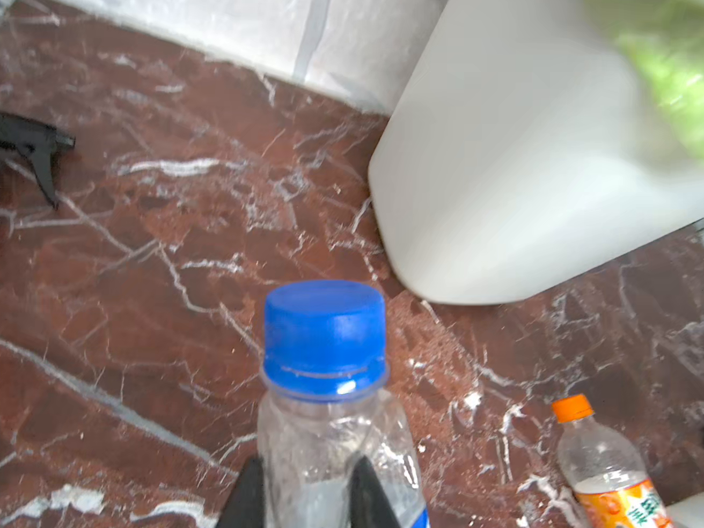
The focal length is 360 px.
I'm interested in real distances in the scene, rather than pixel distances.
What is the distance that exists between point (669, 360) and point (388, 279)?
16.22 inches

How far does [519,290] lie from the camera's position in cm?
39.5

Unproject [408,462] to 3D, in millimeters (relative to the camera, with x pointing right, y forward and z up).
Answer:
(12, 84, -43)

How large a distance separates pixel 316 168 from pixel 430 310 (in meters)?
0.201

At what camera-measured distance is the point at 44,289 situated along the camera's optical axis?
10.02 inches

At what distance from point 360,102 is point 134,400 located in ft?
1.501

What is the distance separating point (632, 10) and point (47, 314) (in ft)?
1.279

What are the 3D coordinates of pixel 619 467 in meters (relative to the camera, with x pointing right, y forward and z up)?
(0.225, 0.336, -0.163)

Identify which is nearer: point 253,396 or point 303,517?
point 303,517

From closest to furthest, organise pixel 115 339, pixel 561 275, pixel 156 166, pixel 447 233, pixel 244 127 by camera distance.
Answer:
pixel 115 339 → pixel 447 233 → pixel 156 166 → pixel 561 275 → pixel 244 127

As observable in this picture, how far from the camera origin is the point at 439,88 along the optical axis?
31.7 cm

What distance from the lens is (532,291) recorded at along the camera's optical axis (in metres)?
0.405

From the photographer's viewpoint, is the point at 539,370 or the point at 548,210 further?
the point at 539,370

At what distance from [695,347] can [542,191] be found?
19.58 inches

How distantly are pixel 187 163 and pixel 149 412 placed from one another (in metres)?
0.233

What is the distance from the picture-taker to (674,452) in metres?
0.456

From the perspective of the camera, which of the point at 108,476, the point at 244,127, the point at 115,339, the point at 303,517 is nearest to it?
the point at 303,517

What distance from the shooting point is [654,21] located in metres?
0.179

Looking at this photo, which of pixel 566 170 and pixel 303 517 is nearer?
pixel 303 517

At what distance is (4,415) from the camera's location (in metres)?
0.212

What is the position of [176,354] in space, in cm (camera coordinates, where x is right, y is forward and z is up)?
(-14.2, 27.4, -6.9)

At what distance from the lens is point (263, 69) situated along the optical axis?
481mm

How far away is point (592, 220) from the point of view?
0.272m
